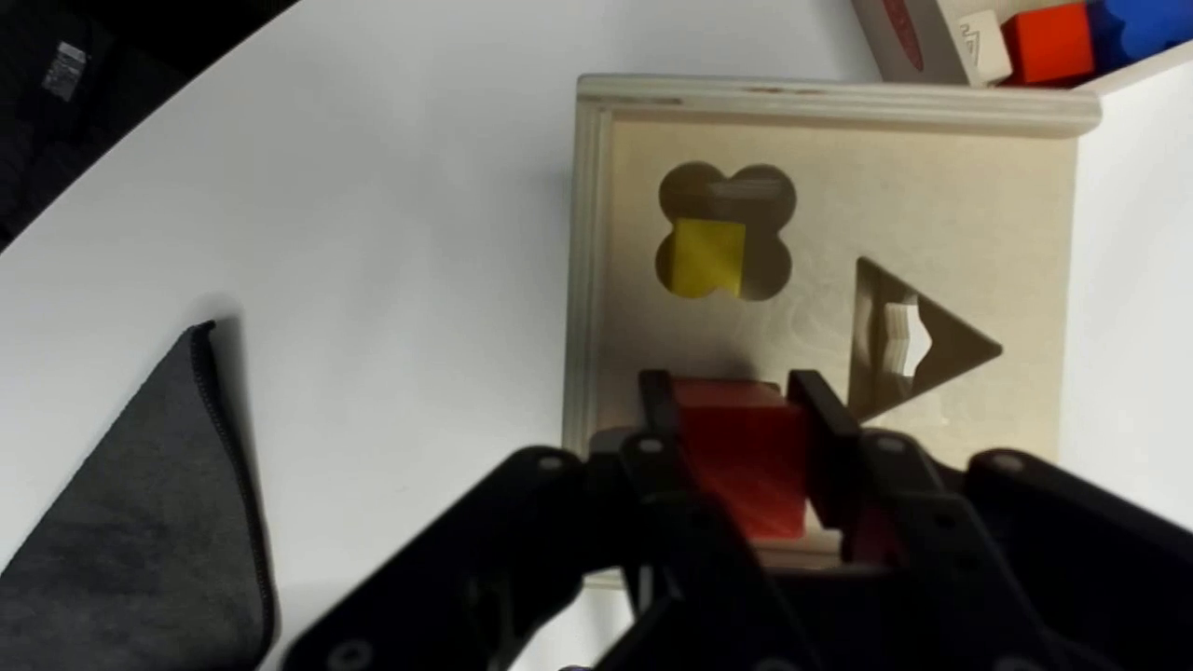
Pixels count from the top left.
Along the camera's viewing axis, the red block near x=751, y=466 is 14.4 centimetres out.
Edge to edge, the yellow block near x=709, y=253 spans 2.1 centimetres.
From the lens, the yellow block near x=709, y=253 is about 18.8 centimetres away.
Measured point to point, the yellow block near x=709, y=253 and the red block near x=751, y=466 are 6.7 centimetres apart.
